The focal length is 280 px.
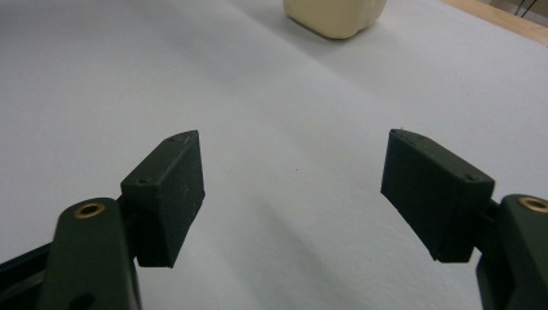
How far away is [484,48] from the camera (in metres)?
0.280

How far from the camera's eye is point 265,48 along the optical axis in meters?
0.256

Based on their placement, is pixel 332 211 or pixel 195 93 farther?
pixel 195 93

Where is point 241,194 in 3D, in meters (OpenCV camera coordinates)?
(-0.019, 0.023, 0.166)

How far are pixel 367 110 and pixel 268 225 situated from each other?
0.121 m

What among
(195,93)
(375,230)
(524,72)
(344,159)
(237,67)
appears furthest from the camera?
(524,72)

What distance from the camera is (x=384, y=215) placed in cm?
16.3

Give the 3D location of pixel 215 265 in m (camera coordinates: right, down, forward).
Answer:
(-0.029, 0.056, 0.142)

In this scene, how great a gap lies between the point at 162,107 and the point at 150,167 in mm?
138

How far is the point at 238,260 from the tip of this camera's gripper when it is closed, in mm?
63

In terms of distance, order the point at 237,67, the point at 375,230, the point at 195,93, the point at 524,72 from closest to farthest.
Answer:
1. the point at 375,230
2. the point at 195,93
3. the point at 237,67
4. the point at 524,72

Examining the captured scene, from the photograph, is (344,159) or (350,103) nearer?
(344,159)

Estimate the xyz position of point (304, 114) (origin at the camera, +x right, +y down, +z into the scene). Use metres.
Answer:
(0.023, -0.030, 0.209)

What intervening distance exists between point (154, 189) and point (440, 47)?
307 millimetres

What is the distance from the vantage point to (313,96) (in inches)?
8.72

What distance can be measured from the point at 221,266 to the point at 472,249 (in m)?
0.108

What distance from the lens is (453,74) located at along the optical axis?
251 millimetres

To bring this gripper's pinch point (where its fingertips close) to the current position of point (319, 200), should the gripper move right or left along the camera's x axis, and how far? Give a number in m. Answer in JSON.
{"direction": "right", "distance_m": 0.019}

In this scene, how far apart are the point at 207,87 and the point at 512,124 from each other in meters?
0.239

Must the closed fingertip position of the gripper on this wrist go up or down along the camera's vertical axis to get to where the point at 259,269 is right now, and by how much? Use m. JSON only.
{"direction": "down", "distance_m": 0.051}

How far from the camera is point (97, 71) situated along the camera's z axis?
22.4 cm

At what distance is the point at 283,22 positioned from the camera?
0.933 ft

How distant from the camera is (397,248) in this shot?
152 millimetres

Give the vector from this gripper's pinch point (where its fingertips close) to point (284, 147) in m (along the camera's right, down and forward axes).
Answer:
(-0.001, -0.011, 0.077)

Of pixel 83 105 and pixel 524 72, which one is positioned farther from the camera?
pixel 524 72

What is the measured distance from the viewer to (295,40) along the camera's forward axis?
267mm
